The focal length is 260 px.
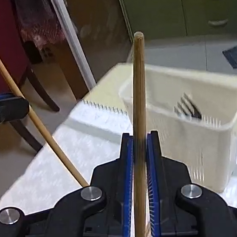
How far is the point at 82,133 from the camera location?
0.514m

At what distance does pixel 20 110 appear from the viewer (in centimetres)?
19.5

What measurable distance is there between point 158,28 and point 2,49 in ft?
3.745

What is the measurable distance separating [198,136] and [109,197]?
0.204 meters

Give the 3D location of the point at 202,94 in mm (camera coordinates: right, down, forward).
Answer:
(100, -28, 300)

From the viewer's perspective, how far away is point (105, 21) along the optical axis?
1489 millimetres

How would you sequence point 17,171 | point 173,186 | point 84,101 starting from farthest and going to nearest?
point 17,171 > point 84,101 > point 173,186

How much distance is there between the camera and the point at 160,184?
0.285 ft

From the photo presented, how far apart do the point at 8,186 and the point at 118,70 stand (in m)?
1.160

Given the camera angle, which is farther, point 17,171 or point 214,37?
point 214,37

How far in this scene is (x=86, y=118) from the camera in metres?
0.542

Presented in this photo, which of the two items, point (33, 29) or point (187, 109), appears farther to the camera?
point (33, 29)

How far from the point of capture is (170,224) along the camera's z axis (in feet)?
0.236

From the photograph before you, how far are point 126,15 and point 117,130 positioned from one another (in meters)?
1.513

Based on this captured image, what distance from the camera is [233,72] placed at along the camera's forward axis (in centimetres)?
155.0

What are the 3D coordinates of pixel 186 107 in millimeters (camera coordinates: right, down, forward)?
(87, -13, 327)

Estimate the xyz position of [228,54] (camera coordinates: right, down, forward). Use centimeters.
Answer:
(76.3, -43.0, 166.7)

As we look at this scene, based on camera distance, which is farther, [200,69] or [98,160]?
[200,69]

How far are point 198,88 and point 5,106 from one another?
217 mm

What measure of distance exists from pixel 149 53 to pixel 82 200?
6.383 feet

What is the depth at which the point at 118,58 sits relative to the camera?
1.694 meters

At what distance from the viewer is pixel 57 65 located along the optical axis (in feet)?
7.251

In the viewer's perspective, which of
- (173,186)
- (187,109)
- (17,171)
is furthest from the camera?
(17,171)
